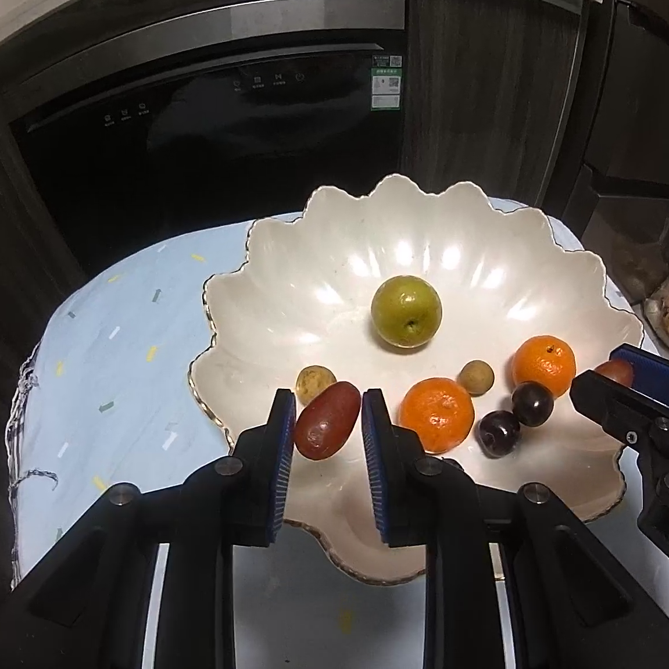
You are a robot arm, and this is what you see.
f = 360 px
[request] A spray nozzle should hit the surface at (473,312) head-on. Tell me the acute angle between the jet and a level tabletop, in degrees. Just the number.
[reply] 82
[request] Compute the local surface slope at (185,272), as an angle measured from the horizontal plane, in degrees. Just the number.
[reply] 0
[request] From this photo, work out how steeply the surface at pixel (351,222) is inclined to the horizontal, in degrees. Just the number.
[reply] 46
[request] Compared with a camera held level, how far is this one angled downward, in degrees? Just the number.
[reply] 54
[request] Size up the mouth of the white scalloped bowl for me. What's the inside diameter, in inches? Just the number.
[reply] 10
